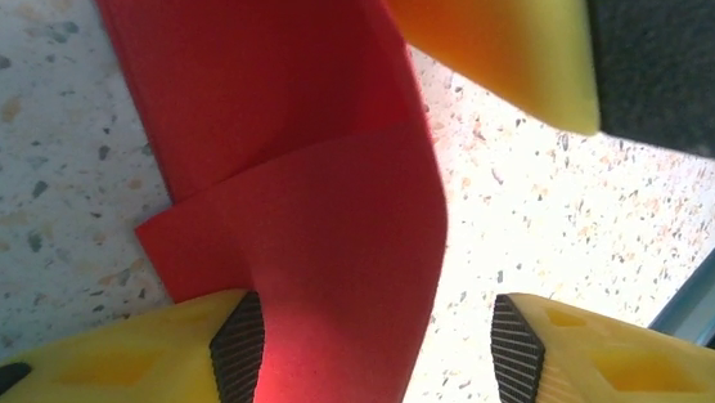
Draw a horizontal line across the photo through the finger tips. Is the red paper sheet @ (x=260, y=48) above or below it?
above
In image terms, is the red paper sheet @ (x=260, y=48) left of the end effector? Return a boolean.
true
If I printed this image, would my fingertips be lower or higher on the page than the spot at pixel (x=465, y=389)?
higher
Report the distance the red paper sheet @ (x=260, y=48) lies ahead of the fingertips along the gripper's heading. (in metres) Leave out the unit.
0.014
